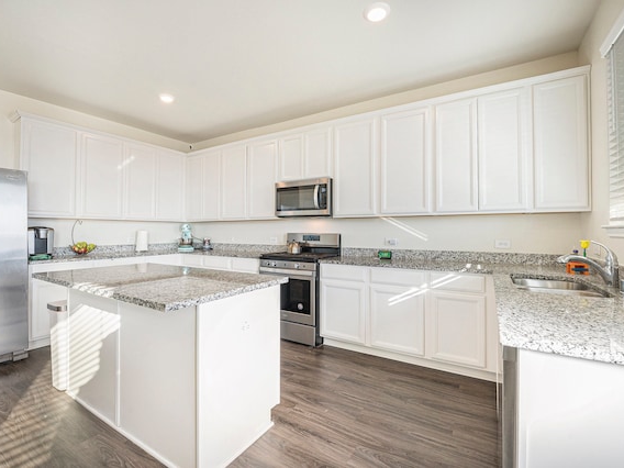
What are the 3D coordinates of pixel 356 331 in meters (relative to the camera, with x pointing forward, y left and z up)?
(3.07, -0.44, -0.97)

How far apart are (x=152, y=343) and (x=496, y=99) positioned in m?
3.20

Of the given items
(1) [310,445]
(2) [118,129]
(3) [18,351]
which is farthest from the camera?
(2) [118,129]

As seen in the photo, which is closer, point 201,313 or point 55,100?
point 201,313

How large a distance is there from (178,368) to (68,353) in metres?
1.24

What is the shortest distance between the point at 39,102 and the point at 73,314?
2970 millimetres

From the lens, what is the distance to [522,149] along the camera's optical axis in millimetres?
2627

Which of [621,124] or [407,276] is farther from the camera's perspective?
[407,276]

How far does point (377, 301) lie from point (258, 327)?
1.50 m

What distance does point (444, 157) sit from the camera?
292cm

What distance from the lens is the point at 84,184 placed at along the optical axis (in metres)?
3.61

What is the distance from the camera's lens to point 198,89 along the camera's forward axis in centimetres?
325

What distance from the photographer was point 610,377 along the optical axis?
2.65 feet

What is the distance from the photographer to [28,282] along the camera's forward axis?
2.91m

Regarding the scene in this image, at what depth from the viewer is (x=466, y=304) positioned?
2575 mm

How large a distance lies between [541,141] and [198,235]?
15.4 ft

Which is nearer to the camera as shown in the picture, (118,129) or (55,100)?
(55,100)

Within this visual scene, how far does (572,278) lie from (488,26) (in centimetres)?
189

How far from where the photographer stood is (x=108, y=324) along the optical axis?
5.79 ft

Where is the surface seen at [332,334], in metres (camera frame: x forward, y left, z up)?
(3.20, -0.20, -1.05)

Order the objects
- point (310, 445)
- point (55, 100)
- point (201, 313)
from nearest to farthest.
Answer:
point (201, 313) < point (310, 445) < point (55, 100)

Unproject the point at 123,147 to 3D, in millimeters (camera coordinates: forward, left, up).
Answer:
(3986, 2512, 1146)

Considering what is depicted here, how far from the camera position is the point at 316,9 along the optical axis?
210 centimetres
